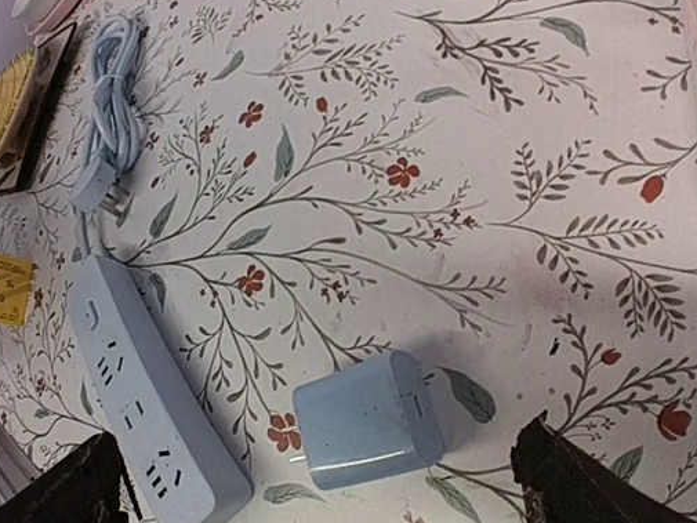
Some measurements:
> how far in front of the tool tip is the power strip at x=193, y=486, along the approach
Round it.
About 2 in.
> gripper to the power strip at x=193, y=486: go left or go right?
Left.
